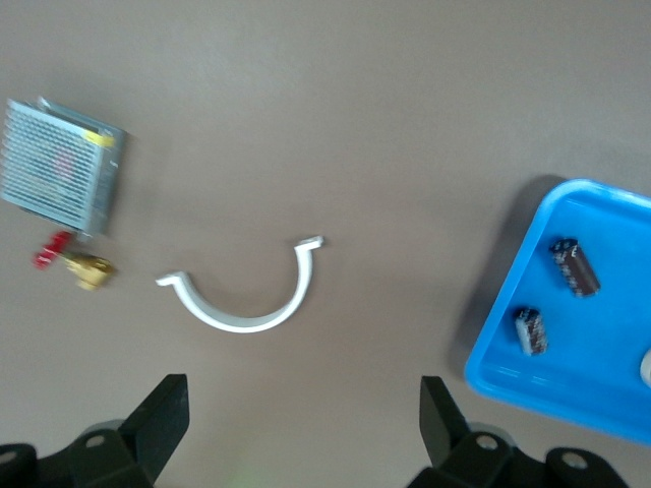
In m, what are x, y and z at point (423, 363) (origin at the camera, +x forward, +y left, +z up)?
(0.493, -0.119, -0.144)

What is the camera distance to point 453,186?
0.429 meters

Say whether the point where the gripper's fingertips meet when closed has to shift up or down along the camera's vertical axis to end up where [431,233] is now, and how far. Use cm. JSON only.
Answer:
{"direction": "up", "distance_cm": 7.9}

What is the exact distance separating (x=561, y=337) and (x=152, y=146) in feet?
1.731

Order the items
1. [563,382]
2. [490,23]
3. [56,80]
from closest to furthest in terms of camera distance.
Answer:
[490,23] < [56,80] < [563,382]

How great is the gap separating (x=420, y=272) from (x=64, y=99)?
44.7cm

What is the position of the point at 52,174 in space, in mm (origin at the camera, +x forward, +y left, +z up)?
(426, 302, 81)

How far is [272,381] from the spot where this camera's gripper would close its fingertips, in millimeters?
377

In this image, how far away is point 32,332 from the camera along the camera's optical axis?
0.526m

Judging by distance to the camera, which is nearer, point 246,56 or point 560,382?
point 246,56

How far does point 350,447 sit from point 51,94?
1.866 feet

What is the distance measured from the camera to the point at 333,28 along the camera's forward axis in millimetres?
395

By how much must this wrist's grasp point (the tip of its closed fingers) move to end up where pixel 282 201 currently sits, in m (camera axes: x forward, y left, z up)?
(0.284, 0.042, 0.115)

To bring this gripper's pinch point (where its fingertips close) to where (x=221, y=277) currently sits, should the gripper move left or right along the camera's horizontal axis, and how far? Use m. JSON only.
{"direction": "left", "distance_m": 0.121}

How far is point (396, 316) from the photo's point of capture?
47.8 centimetres

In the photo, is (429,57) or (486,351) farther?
(486,351)

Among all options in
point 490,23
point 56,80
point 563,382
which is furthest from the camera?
point 563,382

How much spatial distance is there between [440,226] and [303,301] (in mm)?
184

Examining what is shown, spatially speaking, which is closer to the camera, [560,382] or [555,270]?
[555,270]

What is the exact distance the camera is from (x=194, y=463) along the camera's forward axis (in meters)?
0.567

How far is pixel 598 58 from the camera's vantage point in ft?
1.258

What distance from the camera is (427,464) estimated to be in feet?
1.756

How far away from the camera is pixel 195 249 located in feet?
1.553

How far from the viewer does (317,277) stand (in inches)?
18.54

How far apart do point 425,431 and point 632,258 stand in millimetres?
425

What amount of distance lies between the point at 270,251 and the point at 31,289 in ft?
1.062

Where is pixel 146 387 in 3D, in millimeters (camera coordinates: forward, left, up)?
(536, 249, -191)
